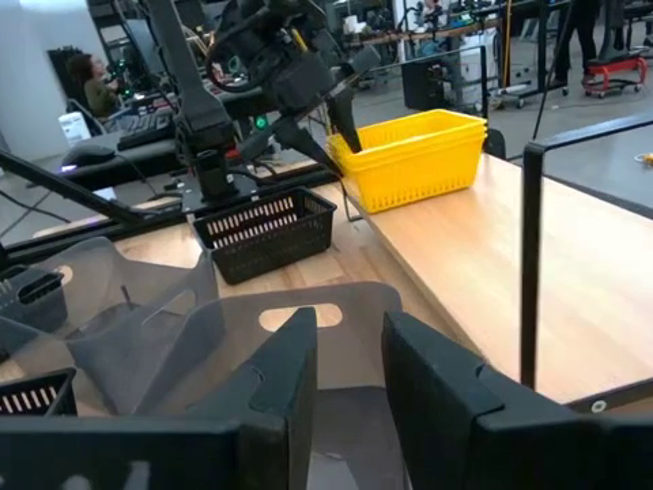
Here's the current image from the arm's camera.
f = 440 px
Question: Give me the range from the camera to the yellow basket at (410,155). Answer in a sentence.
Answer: The yellow basket at (410,155) is at a depth of 19.4 inches.

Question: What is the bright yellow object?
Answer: It is a stack of plastic baskets with slotted sides.

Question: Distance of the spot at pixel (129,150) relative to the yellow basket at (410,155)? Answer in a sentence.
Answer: The yellow basket at (410,155) and the spot at pixel (129,150) sit about 29.5 inches from each other.

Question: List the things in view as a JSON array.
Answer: ["gripper jaws", "robot arm", "yellow baskets", "black baskets", "translucent grey bins", "wooden tabletop", "black metal frame", "computer mouse", "keyboard", "red stool", "people"]

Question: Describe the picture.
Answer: A gripper's dark jaws reach over translucent grey bins on a wooden work surface, with black and yellow baskets, another robot arm, and a busy workshop with people behind.

